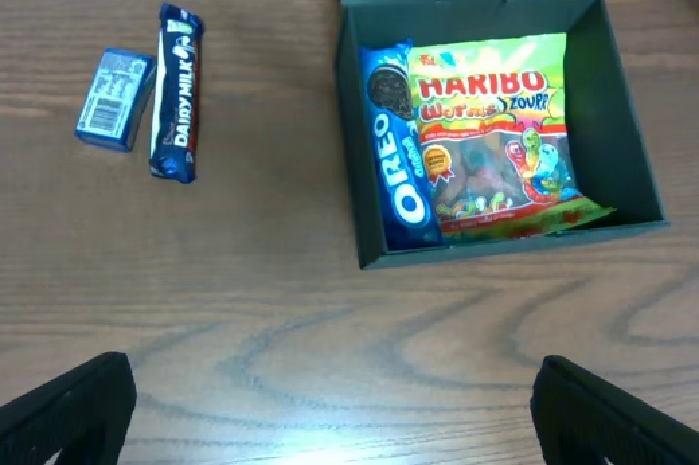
Width-wise, the Dairy Milk bar comes in at 3.4 cm.
The depth of the small blue box is 33.7 cm.
End to end, the small blue box spans about 8.1 cm.
